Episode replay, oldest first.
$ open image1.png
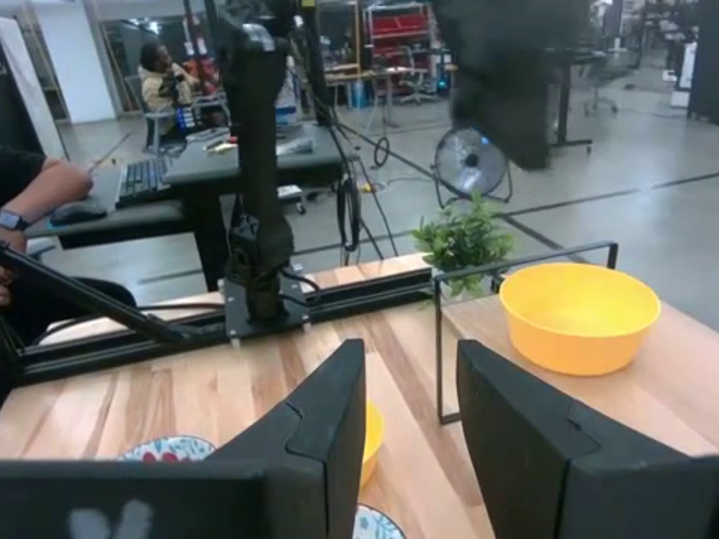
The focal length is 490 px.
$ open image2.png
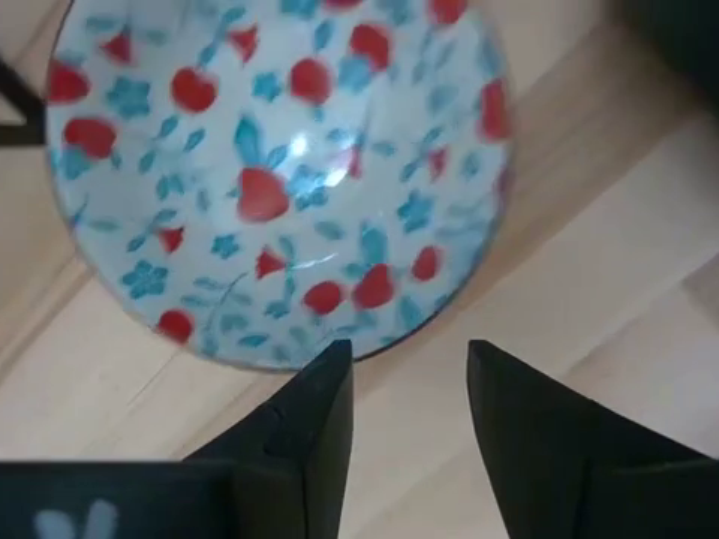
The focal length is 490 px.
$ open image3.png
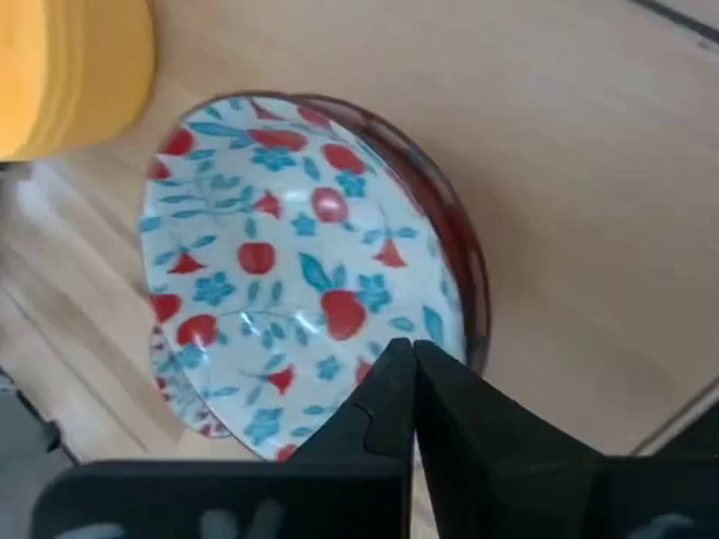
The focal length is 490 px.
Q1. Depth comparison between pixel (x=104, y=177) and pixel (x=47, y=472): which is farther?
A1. Pixel (x=47, y=472).

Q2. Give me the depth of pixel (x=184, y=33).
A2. 0.7 ft.

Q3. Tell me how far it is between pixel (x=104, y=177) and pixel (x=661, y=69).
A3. 1.7 ft.

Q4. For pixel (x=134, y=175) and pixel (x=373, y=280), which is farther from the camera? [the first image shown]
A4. Pixel (x=134, y=175).

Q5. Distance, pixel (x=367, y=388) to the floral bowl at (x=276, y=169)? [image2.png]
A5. 0.3 ft.

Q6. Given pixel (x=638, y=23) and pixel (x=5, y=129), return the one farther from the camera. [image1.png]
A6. Pixel (x=638, y=23).

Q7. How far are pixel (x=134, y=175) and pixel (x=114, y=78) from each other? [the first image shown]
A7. 14.0 ft.

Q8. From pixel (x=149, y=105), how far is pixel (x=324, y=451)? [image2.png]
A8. 0.4 ft.

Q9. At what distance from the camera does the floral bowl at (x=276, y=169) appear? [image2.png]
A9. 0.5 ft.

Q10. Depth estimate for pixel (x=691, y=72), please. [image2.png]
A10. 0.5 ft.

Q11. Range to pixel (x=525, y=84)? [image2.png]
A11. 0.5 ft.

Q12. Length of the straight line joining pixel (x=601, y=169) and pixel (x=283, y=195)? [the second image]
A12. 0.4 ft.

